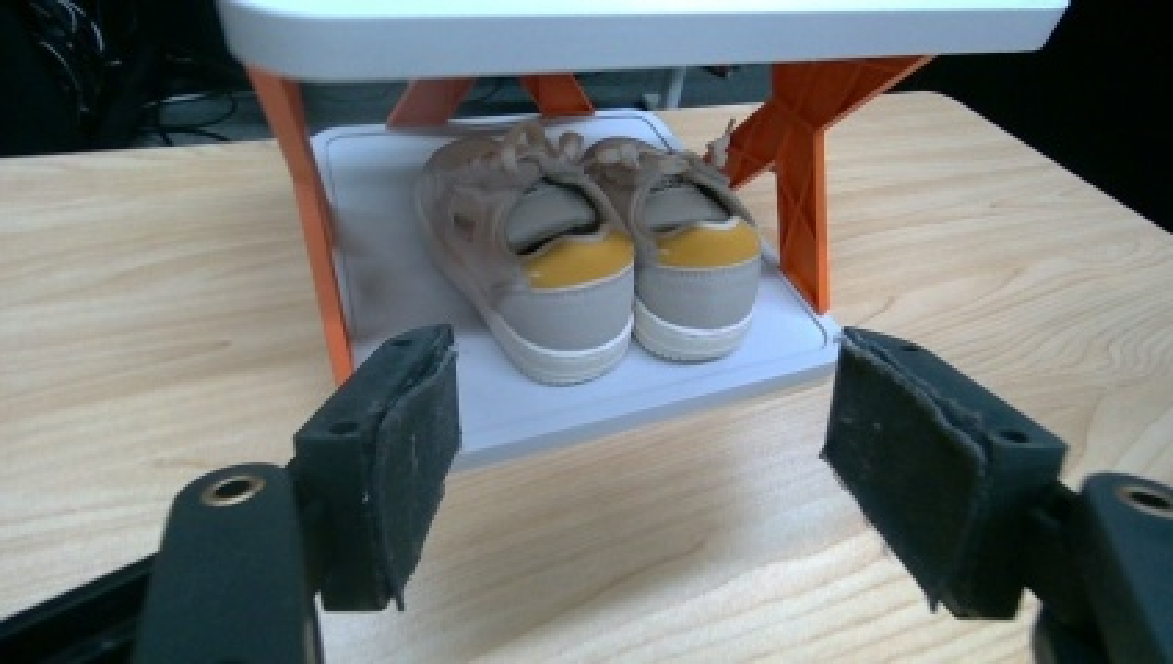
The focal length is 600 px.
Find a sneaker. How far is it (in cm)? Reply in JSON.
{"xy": [527, 236], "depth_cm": 24.5}
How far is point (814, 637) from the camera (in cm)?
21.4
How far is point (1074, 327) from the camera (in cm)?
35.6
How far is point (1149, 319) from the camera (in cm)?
37.1
